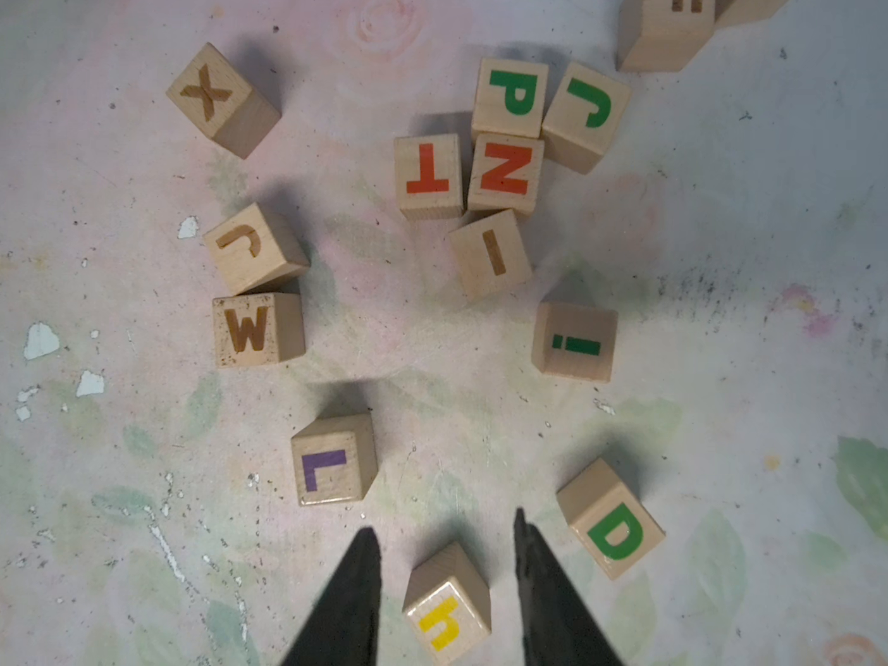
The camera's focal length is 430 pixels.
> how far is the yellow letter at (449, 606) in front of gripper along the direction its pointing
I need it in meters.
The fingertips would draw level with the yellow letter at (449, 606) after a forward move of 0.048m.
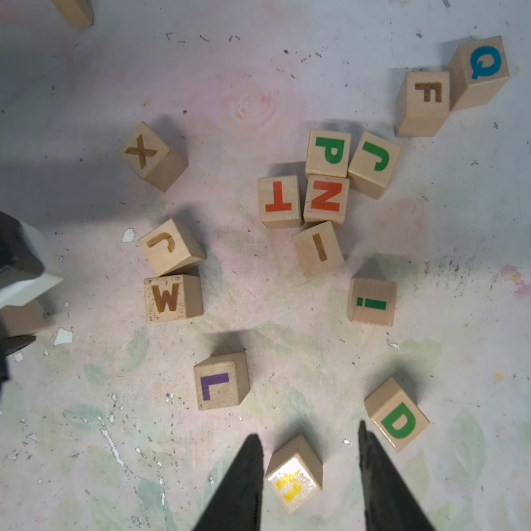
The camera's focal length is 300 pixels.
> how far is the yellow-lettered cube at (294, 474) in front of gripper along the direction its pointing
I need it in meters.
The fingertips would draw level with the yellow-lettered cube at (294, 474) after a forward move of 0.063m.
